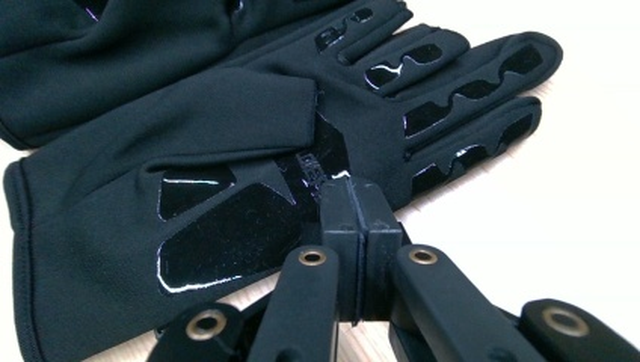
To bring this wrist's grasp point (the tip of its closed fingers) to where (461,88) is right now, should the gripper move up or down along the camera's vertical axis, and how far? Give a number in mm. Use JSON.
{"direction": "up", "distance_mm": 44}

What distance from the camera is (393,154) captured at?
119 mm

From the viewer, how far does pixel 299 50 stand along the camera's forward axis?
160 mm

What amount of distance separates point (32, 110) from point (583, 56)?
0.865ft

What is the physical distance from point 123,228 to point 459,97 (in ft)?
0.433

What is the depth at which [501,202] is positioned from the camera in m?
0.126

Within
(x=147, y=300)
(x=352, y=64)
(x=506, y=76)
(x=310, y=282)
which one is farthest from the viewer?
(x=352, y=64)

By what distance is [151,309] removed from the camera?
9.6 centimetres

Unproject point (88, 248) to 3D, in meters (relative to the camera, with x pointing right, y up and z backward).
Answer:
(-0.076, -0.022, -0.107)

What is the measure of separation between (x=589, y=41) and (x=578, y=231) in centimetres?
9.8

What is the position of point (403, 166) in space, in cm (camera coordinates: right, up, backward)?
(3.0, 0.5, -11.6)

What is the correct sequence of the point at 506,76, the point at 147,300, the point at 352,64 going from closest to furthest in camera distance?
the point at 147,300, the point at 506,76, the point at 352,64

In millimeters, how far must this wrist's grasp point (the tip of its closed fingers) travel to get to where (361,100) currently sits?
47

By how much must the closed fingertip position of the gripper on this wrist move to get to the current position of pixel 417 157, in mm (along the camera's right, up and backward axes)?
(26, 15, -6)

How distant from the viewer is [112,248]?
0.104 meters

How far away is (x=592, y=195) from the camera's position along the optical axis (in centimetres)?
12.5

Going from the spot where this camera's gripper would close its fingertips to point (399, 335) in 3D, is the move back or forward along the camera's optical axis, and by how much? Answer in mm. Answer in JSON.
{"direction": "back", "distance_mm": 44}

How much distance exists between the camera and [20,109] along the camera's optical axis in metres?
0.158

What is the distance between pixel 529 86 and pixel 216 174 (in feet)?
0.421

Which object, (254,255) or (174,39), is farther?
(174,39)

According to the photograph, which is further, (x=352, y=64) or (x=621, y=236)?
(x=352, y=64)

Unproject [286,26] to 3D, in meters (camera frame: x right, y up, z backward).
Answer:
(-0.018, 0.083, -0.176)

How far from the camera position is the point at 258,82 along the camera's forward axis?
0.145 metres

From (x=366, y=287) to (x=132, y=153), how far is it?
0.112 m

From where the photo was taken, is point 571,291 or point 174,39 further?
point 174,39

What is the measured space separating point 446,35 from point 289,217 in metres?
0.110

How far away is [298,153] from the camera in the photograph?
12.5 centimetres
